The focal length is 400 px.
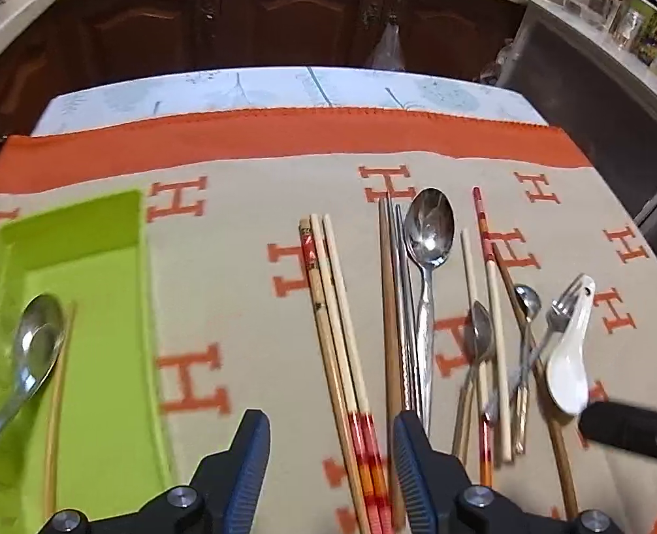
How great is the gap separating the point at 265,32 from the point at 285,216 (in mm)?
703

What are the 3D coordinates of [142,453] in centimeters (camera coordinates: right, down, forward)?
(-10.2, 9.8, 18.4)

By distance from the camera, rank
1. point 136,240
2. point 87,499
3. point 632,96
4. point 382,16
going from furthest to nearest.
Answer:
point 382,16
point 632,96
point 136,240
point 87,499

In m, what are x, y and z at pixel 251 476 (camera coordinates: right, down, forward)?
(-0.020, 0.052, 0.090)

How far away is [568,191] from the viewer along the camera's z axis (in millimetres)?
392

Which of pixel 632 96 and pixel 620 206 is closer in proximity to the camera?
pixel 620 206

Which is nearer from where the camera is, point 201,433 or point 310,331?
point 201,433

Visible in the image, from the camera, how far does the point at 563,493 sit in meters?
0.195

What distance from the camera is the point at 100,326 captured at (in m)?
0.224

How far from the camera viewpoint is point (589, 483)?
0.654 ft

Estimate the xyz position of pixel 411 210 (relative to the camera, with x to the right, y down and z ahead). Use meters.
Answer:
(0.062, -0.043, 0.297)

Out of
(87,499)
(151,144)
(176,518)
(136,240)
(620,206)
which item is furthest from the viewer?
(620,206)

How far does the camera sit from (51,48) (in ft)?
1.945

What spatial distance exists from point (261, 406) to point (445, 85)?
0.481 meters

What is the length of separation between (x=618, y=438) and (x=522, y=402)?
0.346ft

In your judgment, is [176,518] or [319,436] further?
[319,436]

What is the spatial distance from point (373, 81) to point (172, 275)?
1.177 feet

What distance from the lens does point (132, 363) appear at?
0.702ft

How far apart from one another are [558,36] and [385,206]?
0.814 metres

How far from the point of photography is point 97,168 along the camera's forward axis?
1.020 ft

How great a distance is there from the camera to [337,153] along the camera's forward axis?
35.5 centimetres

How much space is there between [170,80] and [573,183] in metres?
0.491

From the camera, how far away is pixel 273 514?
0.582ft
